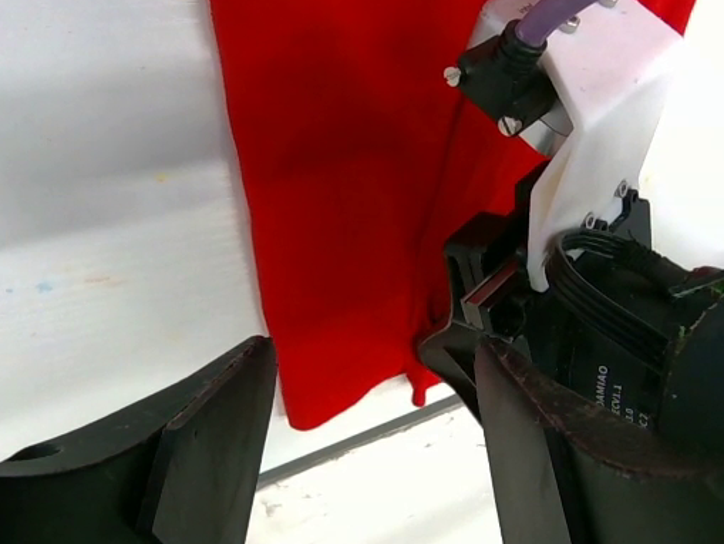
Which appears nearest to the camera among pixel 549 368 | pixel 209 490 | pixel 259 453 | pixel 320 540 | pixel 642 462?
pixel 642 462

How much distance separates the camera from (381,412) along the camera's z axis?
0.304 metres

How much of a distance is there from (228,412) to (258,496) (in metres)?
0.202

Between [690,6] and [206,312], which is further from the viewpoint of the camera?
[690,6]

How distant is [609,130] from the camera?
5.32 inches

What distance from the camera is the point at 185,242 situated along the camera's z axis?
0.638ft

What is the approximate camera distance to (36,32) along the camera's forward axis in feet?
0.472

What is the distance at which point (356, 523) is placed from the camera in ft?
1.150

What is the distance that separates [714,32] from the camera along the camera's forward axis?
0.277 meters

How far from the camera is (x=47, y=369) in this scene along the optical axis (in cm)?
19.3

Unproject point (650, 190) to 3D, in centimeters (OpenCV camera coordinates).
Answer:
(17.4, -4.9, 32.4)

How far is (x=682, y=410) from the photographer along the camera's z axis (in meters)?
0.074

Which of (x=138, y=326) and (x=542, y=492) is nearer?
(x=542, y=492)

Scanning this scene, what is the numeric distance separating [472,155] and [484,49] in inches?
3.86

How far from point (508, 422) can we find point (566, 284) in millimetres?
61

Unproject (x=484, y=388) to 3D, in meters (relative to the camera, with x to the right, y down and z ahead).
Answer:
(0.030, 0.028, 0.133)

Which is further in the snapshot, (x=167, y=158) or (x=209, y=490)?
(x=167, y=158)

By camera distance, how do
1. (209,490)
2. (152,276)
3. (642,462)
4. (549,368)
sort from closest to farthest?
1. (642,462)
2. (209,490)
3. (549,368)
4. (152,276)

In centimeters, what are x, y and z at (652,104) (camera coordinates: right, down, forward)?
(7.8, -4.5, 14.4)

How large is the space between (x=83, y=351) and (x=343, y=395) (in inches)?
4.60

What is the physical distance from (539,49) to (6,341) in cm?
17.8

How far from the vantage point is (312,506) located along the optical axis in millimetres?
315

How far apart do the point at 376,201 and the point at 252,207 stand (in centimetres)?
5.0
